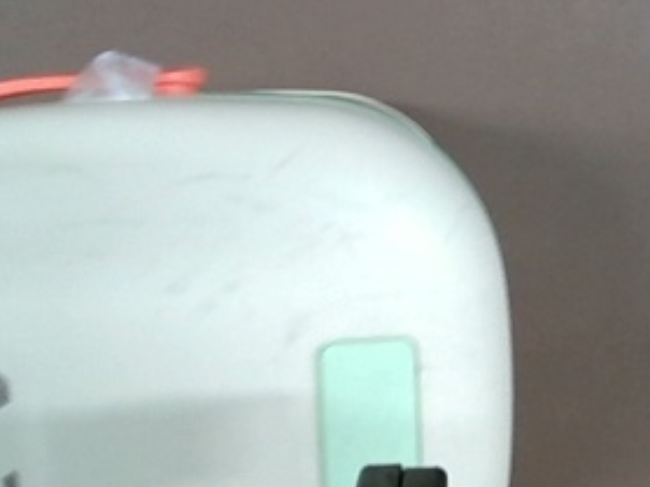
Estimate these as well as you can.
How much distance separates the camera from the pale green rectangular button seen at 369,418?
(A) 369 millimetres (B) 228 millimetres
B
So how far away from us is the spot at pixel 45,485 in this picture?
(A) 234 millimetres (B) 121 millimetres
A
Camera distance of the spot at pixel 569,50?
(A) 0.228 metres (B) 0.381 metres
B
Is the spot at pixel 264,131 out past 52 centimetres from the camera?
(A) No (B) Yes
A
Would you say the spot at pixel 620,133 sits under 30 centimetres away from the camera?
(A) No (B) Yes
A
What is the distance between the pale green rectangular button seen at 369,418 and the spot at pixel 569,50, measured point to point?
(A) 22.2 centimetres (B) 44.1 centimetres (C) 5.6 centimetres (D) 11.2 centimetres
A
